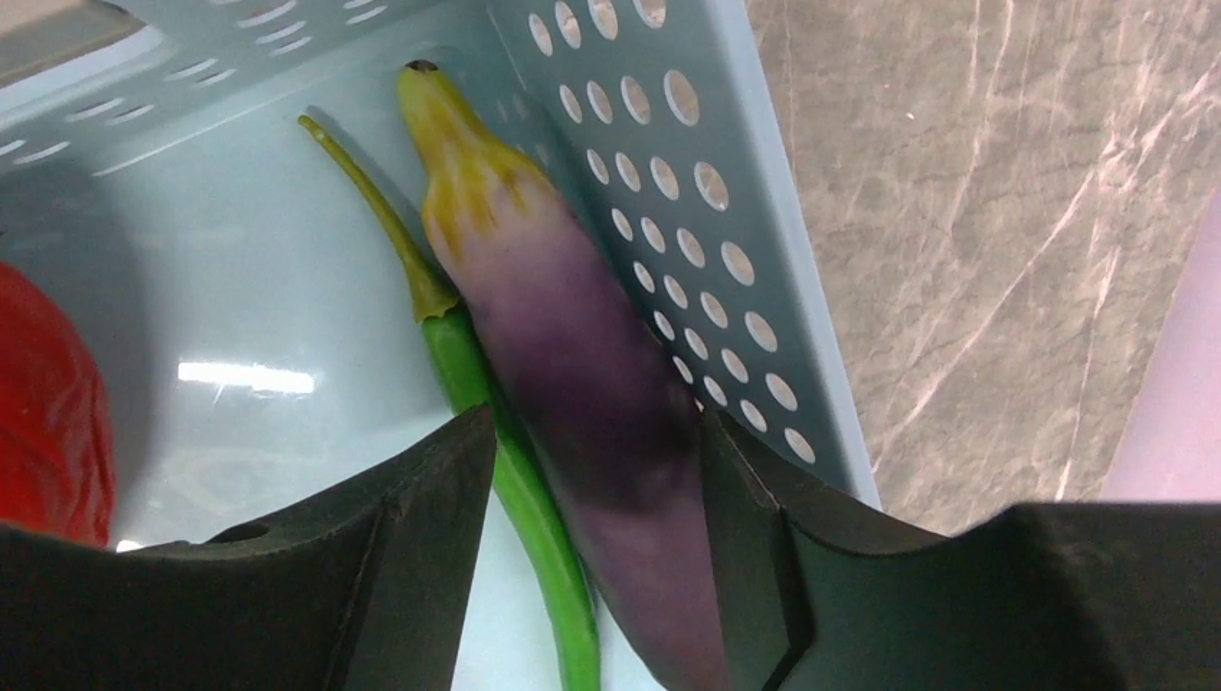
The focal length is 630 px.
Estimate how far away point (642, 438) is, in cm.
15.0
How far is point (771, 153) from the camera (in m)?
0.088
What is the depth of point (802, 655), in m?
0.066
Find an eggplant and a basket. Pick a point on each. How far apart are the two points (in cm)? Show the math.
Eggplant: pixel (599, 396), depth ≈ 14.6 cm
Basket: pixel (192, 231), depth ≈ 13.2 cm
Offset across the image ≈ 9.4 cm
Depth offset = 14.6 − 13.2 = 1.4 cm
Distance = √(offset across the image² + depth offset²) = √(9.4² + 1.4²) = 9.5 cm
